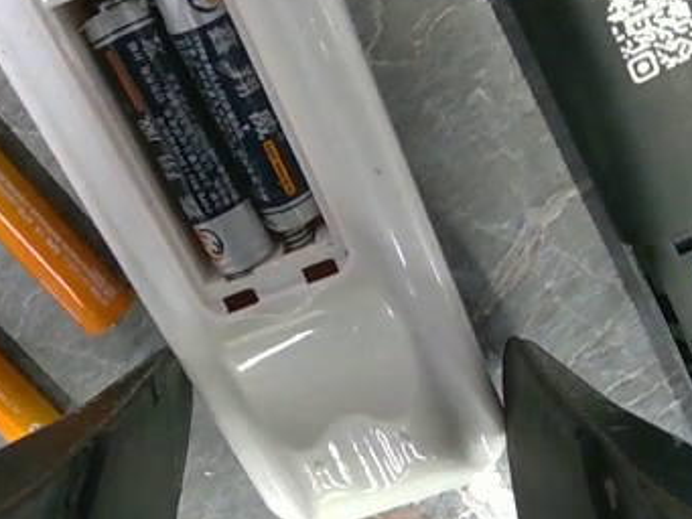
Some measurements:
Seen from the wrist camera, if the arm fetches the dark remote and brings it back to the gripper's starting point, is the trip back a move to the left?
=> Yes
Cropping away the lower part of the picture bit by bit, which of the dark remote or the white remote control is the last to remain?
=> The dark remote
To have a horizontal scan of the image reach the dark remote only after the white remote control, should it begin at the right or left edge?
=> Left
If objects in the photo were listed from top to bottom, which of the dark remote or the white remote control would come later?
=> The white remote control
